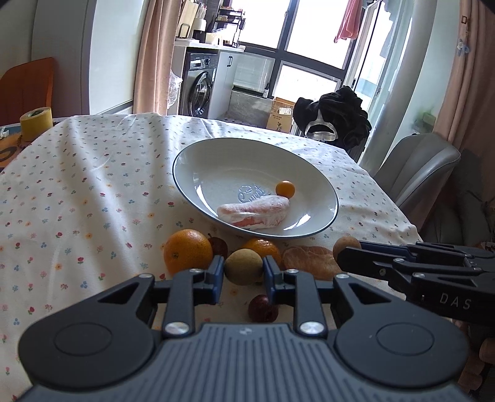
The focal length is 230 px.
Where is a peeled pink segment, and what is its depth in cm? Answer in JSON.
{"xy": [253, 212], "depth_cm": 24.2}
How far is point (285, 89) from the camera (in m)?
2.553
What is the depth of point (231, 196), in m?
0.286
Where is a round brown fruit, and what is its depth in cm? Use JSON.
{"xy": [243, 266], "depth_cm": 14.1}
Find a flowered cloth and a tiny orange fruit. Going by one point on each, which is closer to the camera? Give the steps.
Flowered cloth: at (77, 198), depth ≈ 22.3 cm
Tiny orange fruit: at (285, 189), depth ≈ 29.5 cm
Depths: 22.3 < 29.5
Closer: flowered cloth
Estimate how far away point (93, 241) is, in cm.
18.9
